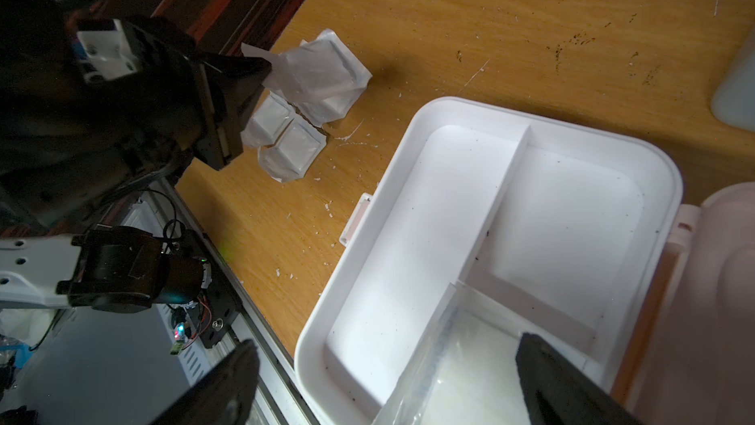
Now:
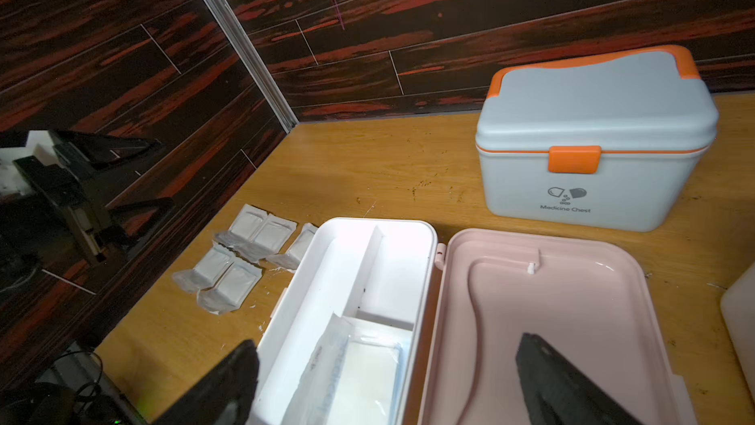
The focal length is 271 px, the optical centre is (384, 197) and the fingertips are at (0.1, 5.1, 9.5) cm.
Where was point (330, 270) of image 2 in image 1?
[428, 178]
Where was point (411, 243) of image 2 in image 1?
[600, 173]
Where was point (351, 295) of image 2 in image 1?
[474, 246]
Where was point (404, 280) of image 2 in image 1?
[568, 235]
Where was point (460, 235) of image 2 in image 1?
[729, 193]
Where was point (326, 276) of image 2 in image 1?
[423, 187]
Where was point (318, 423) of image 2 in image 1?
[414, 411]
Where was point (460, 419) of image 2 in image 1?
out of view
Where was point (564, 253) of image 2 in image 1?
out of view
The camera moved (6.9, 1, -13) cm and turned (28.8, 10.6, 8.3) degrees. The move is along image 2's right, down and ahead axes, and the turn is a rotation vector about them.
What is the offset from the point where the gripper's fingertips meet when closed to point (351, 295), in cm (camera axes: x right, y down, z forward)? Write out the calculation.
In image 1: (474, 246)
Lens distortion: small
Corrected for the turn = (474, 246) rotated by (-28.8, -10.6, -8.3) degrees = (453, 394)
Disparity in x = 453 − 351 = 102 px
Pixels from centre = 453 − 384 = 69 px
Depth = (focal length × move right − pixels from centre × move ahead) ÷ disparity = (271 × 6.9 − 69 × (-13)) ÷ 102 = (1869.9 − (-897)) ÷ 102 = 2766.9 ÷ 102 = 27.1 cm
Right of the camera ≈ -3.3 cm
Down from the camera ≈ 9.2 cm
Offset = (right, down, depth) − fingertips = (-3.3, 9.2, 27.1) − (0.1, 5.1, 9.5) = (-3.4, 4.1, 17.6) cm
Between the fingers? no
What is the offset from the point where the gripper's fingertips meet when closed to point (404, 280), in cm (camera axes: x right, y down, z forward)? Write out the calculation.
In image 1: (568, 235)
Lens distortion: small
Corrected for the turn = (568, 235) rotated by (-28.8, -10.6, -8.3) degrees = (542, 356)
Disparity in x = 542 − 404 = 138 px
Pixels from centre = 542 − 384 = 158 px
Depth = (focal length × move right − pixels from centre × move ahead) ÷ disparity = (271 × 6.9 − 158 × (-13)) ÷ 138 = (1869.9 − (-2054)) ÷ 138 = 3923.9 ÷ 138 = 28.4 cm
Right of the camera ≈ 2.1 cm
Down from the camera ≈ 8.1 cm
Offset = (right, down, depth) − fingertips = (2.1, 8.1, 28.4) − (0.1, 5.1, 9.5) = (2.0, 3.0, 18.9) cm
Between the fingers? no
